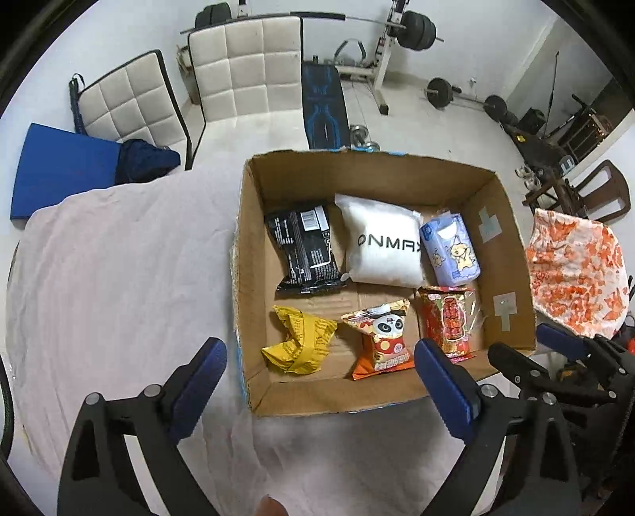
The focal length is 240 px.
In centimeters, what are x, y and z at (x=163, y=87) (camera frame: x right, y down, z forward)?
(-52.9, -61.8, 52.5)

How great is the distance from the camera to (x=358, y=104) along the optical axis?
1470mm

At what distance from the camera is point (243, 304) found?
8.15 inches

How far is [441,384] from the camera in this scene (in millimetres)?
86

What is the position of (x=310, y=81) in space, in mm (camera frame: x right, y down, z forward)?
(-52, -1214, 1238)

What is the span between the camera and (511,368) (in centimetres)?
10.9

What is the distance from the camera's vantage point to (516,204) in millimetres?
1351

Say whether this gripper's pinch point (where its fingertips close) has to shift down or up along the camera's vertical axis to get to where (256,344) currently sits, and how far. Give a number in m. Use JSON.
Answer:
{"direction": "down", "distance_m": 0.041}

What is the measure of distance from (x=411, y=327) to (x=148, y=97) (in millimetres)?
1013

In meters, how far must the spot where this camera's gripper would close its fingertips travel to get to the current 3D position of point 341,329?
0.175

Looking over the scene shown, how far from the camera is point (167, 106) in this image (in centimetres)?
59.7

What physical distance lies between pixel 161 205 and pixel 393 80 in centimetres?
226.5

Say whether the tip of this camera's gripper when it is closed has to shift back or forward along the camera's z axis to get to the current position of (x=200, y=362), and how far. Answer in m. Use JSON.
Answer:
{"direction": "back", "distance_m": 0.038}

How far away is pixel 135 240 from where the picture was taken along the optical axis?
1.017 ft

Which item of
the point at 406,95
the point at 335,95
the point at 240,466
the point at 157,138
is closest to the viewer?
the point at 240,466

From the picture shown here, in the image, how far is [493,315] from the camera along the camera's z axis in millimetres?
289

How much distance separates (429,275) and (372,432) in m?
0.232

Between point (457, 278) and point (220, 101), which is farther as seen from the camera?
point (220, 101)

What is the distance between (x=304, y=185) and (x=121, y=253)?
0.315 metres

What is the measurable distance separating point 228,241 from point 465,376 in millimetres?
313

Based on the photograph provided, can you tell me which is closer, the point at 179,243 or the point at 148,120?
the point at 179,243

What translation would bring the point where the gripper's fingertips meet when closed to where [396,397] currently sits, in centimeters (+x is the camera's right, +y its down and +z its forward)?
(6.9, 7.9, 5.7)

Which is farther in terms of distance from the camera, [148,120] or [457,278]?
[148,120]

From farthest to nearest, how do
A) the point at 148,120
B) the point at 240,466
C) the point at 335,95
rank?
the point at 335,95, the point at 148,120, the point at 240,466

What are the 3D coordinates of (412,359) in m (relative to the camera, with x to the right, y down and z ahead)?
(0.117, 0.113, 0.276)

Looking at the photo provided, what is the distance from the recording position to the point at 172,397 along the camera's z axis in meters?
0.068

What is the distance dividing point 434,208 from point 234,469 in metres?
0.490
